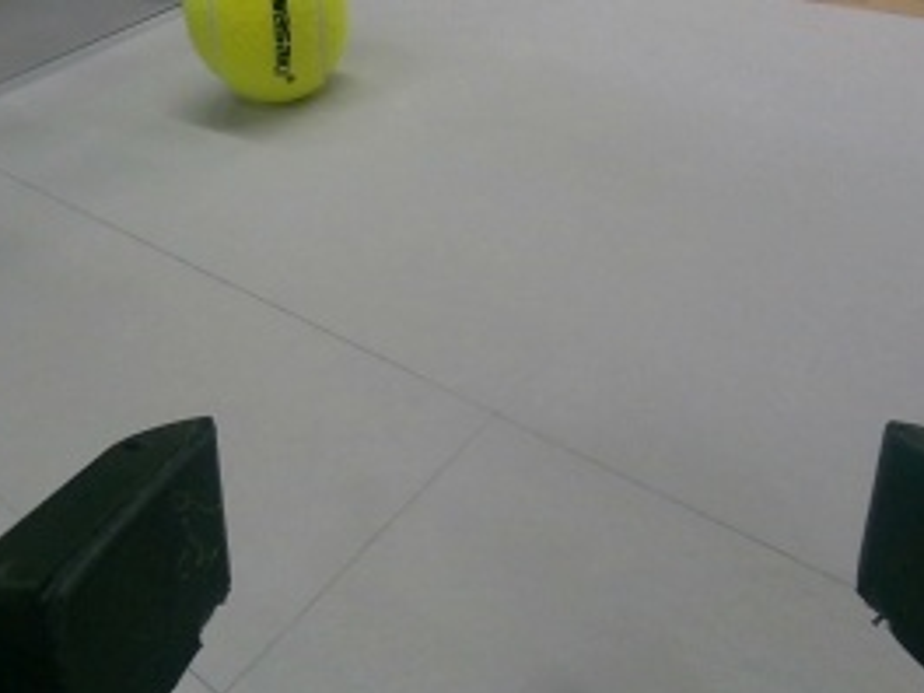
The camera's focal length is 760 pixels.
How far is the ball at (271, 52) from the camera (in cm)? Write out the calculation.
Physical size: about 5.8 cm
Edges: (197, 52), (341, 52)
Size in pixels = 341 - 197 = 144 px
Distance = focal length * physical size / size in pixels = 760 * 5.8 / 144 = 30.6 cm
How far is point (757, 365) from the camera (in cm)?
20.4
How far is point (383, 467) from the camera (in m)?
0.192
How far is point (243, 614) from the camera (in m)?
0.167
